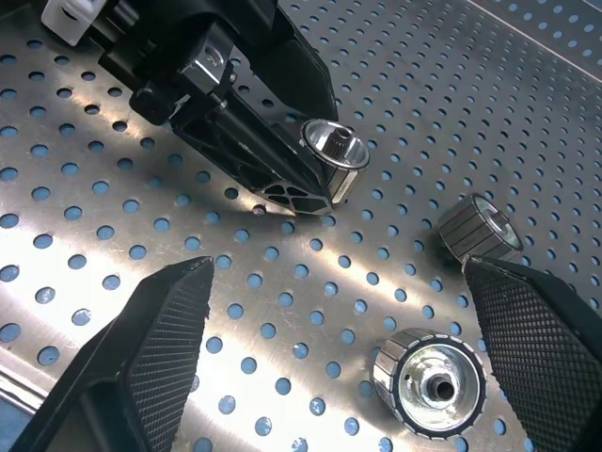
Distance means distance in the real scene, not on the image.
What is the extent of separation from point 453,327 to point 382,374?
0.060m

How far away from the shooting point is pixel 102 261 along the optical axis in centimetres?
15.1

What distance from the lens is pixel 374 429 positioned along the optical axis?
0.503ft

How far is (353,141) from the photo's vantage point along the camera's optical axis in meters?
0.182

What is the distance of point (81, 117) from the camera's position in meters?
0.177

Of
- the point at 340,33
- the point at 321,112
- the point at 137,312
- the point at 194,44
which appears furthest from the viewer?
the point at 340,33

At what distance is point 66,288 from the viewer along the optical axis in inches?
5.59

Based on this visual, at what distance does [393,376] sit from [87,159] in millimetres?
162

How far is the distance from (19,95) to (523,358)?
221 mm

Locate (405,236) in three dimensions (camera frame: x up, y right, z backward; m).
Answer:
(-0.005, 0.060, -0.204)

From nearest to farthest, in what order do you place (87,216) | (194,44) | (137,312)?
(137,312) → (194,44) → (87,216)

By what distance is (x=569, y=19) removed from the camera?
343mm

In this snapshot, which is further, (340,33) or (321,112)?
(340,33)

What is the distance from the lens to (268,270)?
0.560 ft

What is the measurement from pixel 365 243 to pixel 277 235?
0.156 ft

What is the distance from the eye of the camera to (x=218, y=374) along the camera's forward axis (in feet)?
0.477

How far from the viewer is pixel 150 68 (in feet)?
0.422

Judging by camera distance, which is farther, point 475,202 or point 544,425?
point 475,202

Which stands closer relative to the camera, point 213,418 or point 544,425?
point 544,425

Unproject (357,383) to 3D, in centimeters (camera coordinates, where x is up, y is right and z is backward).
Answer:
(-6.8, 2.7, -16.0)

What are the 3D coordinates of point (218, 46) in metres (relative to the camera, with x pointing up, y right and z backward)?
(0.060, -0.026, -0.124)

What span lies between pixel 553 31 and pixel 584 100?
7.5cm

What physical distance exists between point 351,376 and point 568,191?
22.5 cm
